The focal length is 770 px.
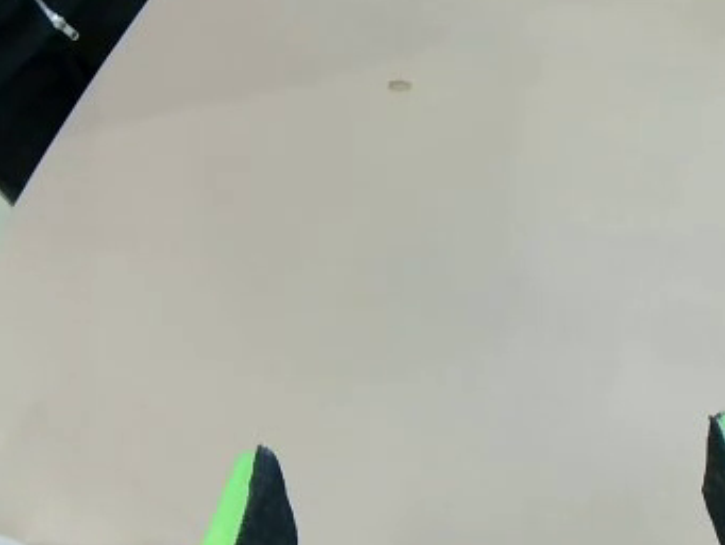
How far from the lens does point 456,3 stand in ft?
1.819

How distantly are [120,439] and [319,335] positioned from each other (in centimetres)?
15.6

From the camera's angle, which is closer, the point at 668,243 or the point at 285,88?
the point at 668,243

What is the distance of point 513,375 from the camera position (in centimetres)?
46.7

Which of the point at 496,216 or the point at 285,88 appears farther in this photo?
the point at 285,88

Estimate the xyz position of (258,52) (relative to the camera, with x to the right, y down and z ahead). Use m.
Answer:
(-0.082, -0.167, 0.571)

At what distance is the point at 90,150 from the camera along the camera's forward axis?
0.573 metres

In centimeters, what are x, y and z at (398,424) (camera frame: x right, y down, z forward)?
(2.1, 9.4, 47.1)

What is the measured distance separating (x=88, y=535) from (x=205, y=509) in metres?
0.090

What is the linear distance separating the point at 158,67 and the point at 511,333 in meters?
0.344

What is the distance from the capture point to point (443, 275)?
0.494 meters

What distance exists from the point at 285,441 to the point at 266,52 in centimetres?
28.9

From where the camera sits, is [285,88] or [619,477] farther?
[285,88]

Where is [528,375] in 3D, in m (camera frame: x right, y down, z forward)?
(0.102, 0.065, 0.466)

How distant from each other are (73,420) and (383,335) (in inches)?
8.94

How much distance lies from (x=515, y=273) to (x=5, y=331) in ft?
1.230

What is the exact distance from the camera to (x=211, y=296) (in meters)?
0.518

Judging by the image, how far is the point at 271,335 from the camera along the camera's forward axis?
50.3 centimetres

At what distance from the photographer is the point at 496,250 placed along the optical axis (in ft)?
1.617

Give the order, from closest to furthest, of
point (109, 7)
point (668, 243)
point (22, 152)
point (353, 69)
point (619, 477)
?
point (619, 477), point (668, 243), point (353, 69), point (109, 7), point (22, 152)

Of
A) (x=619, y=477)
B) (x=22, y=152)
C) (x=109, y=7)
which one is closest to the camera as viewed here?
(x=619, y=477)

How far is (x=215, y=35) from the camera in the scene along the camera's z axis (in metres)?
0.585

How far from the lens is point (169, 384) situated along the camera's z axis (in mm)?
505
